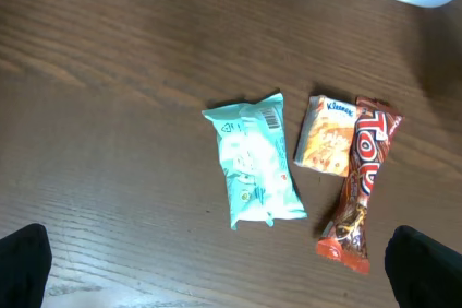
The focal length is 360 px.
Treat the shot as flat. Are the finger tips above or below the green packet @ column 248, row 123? below
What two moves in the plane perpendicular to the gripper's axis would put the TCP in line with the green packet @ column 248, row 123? 3.1cm to the right, 8.1cm down
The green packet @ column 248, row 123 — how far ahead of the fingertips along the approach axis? 23.3cm
